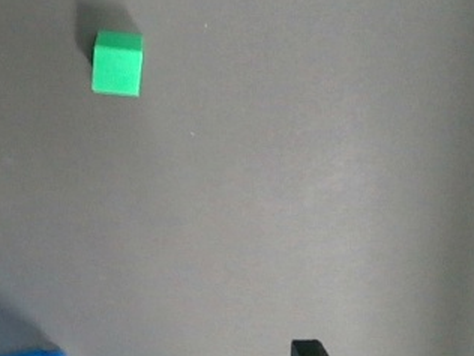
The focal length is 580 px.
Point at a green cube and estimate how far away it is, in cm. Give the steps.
Pixel: (119, 51)
Opposite edges: (114, 93), (120, 32)
Span in pixels = sqrt((120 - 114)**2 + (93 - 32)**2) = 61 px
Physical span ~ 4.8 cm
Depth = focal length * physical span / span in pixels = 580 * 4.8 / 61 = 45.6 cm
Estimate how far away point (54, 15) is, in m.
0.443
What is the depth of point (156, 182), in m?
0.525
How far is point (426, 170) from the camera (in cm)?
51.8
